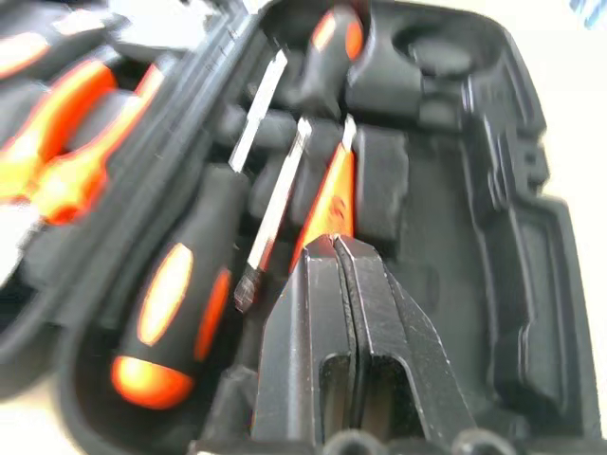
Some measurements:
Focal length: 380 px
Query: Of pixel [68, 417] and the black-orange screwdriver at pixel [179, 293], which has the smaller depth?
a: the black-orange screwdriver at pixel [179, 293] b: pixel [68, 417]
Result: b
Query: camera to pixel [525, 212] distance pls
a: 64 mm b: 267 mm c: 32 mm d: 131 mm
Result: d
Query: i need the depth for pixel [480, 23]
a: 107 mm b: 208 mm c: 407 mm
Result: b
